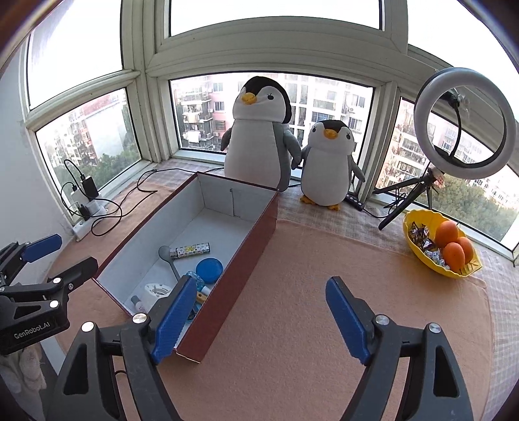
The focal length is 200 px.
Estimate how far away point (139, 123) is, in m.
0.550
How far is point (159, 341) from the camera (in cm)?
6.3
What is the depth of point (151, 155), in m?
0.654
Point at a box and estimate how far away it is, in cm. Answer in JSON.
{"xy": [233, 215], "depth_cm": 45.8}
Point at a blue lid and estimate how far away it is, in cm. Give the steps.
Location: (210, 268)
Opposite edges: (201, 278), (218, 260)
Span in the image = √((218 - 201)² + (278 - 260)²) = 25 px
Real span ≈ 4.4 cm
Depth = focal length × real span / span in the image = 200 × 4.4 / 25 = 35.2 cm
